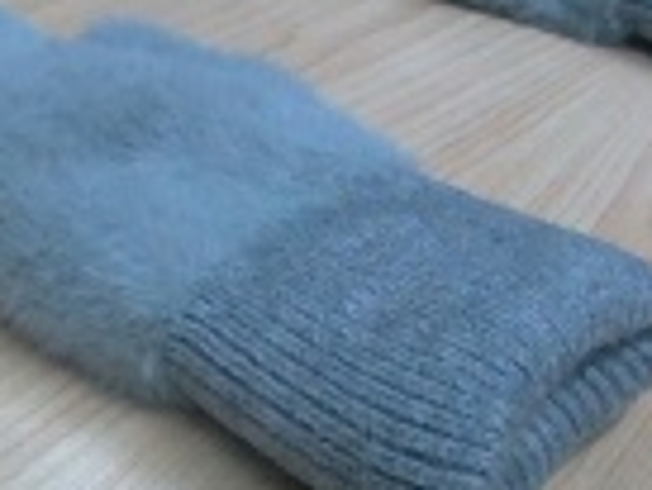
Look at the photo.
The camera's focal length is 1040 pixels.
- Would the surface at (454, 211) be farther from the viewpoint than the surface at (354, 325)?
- Yes
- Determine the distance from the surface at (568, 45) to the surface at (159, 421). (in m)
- 0.227 m
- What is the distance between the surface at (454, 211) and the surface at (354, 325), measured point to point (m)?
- 0.039 m
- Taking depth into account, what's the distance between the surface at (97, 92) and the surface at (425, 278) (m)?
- 0.088 m
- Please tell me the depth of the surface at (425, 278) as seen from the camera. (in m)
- 0.179 m
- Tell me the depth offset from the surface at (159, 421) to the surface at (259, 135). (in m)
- 0.031 m
